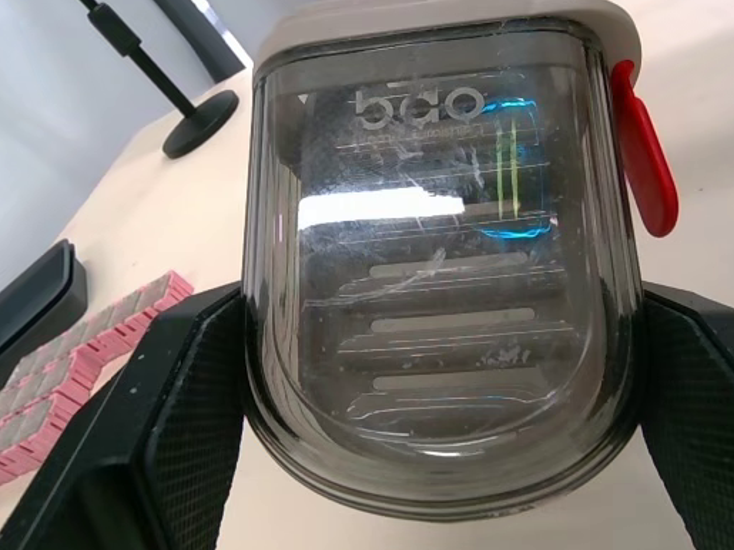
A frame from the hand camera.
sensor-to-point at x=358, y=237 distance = 94 mm
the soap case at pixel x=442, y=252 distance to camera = 91 mm
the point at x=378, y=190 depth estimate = 95 mm
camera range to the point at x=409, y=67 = 97 mm
